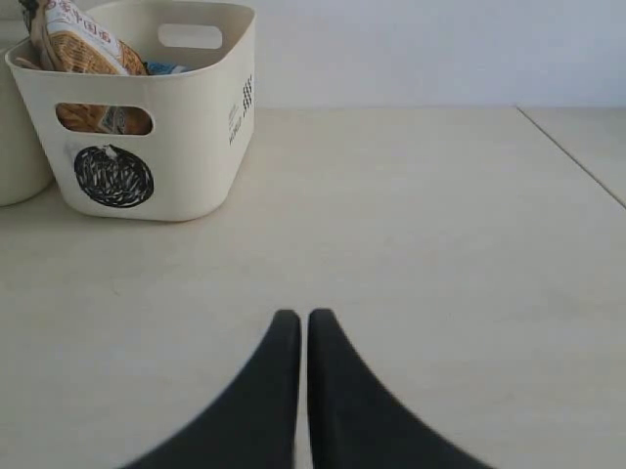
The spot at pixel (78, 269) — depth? around 0.397 m
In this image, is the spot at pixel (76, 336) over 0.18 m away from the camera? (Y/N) Y
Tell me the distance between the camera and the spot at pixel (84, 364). around 0.319 m
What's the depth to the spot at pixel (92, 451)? around 0.271 m
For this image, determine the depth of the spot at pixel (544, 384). around 0.311 m
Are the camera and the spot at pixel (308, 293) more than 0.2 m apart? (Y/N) Y
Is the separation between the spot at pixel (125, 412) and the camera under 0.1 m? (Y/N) N
